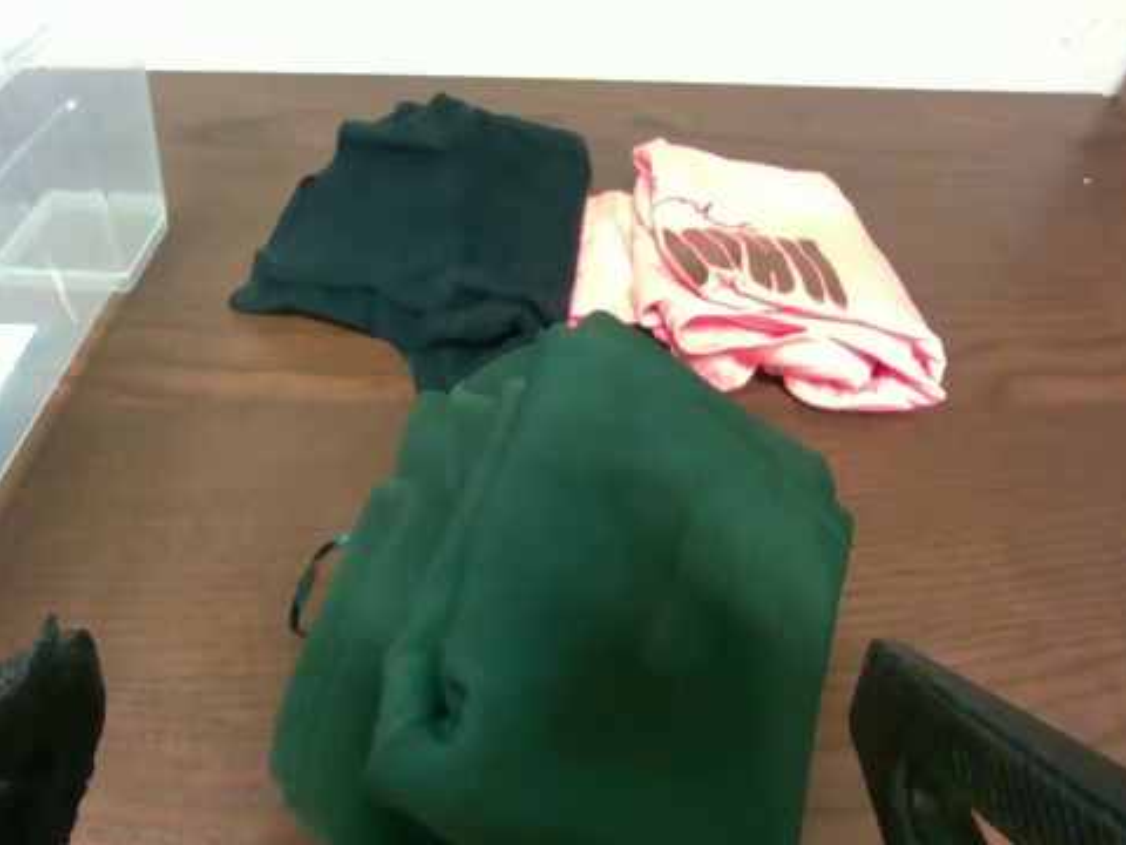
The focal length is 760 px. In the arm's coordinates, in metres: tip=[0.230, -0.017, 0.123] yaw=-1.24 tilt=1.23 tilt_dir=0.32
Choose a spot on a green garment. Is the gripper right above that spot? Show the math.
Green garment: at (580, 564)
Spot straight below the gripper: below the image
Gap right in the image ≈ 0.025 m
Gap up in the image ≈ 0.064 m
Image right, in the arm's axes = (cos(yaw), sin(yaw)) = (cos(-1.24), sin(-1.24)) = (0.325, -0.946)
Image up, in the arm's axes = (-sin(yaw), cos(yaw)) = (0.946, 0.325)
Move = gap right × image right + gap up × image up = 0.025 × (0.325, -0.946) + 0.064 × (0.946, 0.325) = (0.069, -0.003) m
Goal = tip + move = (0.230, -0.017) + (0.069, -0.003) = (0.299, -0.020) m
Distance to move = √(0.069² + (-0.003)²) = 0.069 m
Lined up (within 0.02 m)? 0.069 ≥ 0.02, so no
